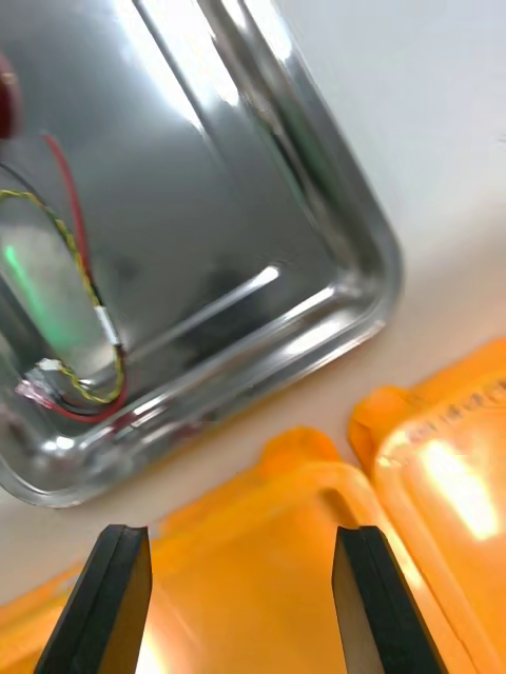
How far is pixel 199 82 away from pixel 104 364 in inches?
6.79

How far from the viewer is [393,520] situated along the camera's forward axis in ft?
0.67

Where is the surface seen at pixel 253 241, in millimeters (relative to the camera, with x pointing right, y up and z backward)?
(6, 56, -246)

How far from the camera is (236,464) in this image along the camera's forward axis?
0.27 metres

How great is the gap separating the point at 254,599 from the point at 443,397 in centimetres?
19.0

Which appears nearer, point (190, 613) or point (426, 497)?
point (426, 497)

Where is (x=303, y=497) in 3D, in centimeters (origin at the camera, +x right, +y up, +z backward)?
(2.8, -7.7, -19.9)

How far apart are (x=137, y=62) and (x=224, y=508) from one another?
0.24 metres

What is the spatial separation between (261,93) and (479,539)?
0.886ft

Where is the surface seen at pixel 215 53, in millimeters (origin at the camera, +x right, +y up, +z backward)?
(-16, 159, -230)

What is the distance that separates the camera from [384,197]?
0.25m

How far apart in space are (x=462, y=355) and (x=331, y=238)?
0.367 ft

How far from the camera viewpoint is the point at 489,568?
0.716 feet

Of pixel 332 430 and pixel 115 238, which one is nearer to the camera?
pixel 115 238

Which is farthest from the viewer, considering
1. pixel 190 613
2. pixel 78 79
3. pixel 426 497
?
pixel 190 613

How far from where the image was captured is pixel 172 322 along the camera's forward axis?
0.25 meters

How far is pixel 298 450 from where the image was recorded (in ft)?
0.79

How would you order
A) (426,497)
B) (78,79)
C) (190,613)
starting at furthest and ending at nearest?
(190,613) → (78,79) → (426,497)

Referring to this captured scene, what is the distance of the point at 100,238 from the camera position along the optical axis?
24.3cm

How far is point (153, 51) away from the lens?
0.23 meters

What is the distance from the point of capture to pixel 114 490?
26.5 centimetres

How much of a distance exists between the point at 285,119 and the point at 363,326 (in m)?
0.12
